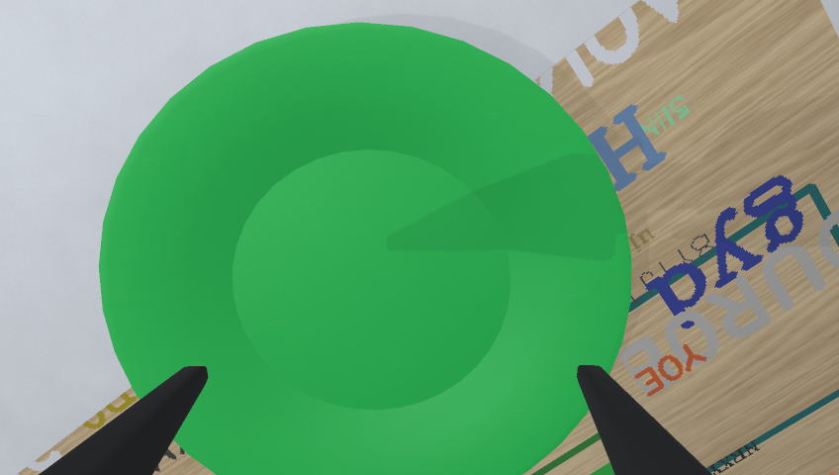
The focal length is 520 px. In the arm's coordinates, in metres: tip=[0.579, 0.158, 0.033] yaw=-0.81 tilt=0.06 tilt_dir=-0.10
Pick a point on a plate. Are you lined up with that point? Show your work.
Plate: at (366, 258)
Spot straight below the gripper: (396, 272)
Error right in the image ≈ -0.011 m
Error up in the image ≈ 0.005 m
Image right, in the arm's axes = (cos(yaw), sin(yaw)) = (cos(-0.81), sin(-0.81)) = (0.689, -0.724)
Image up, in the arm's axes = (-sin(yaw), cos(yaw)) = (0.724, 0.689)
Move = error right × image right + error up × image up = -0.011 × (0.689, -0.724) + 0.005 × (0.724, 0.689) = (-0.004, 0.011) m
Target = tip + move = (0.579, 0.158) + (-0.004, 0.011) = (0.575, 0.169) m
Length of the move = √((-0.004)² + 0.011²) = 0.012 m
Lined up (within 0.02 m)? 0.012 < 0.02, so yes
